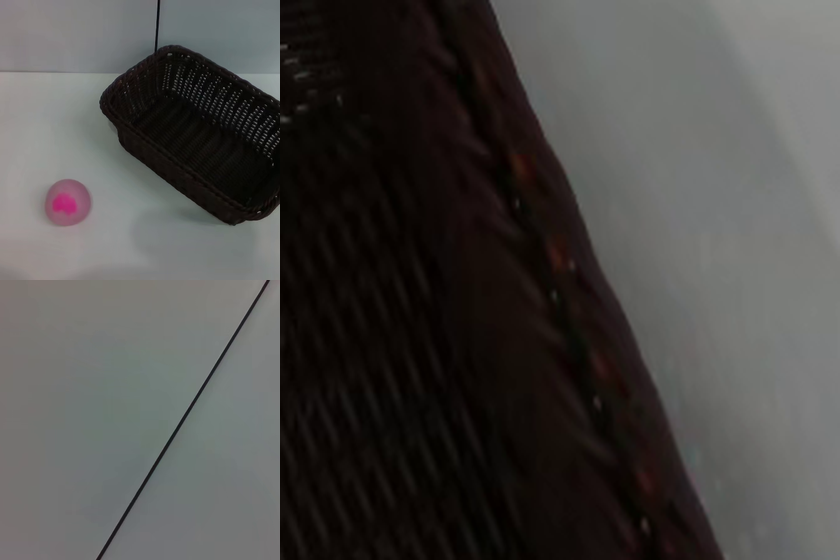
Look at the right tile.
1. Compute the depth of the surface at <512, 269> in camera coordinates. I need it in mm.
About 267 mm
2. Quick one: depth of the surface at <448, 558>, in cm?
About 34.2 cm
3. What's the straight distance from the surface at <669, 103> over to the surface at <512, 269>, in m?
About 0.119 m
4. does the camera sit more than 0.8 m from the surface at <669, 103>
No
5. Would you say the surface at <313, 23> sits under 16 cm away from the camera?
No
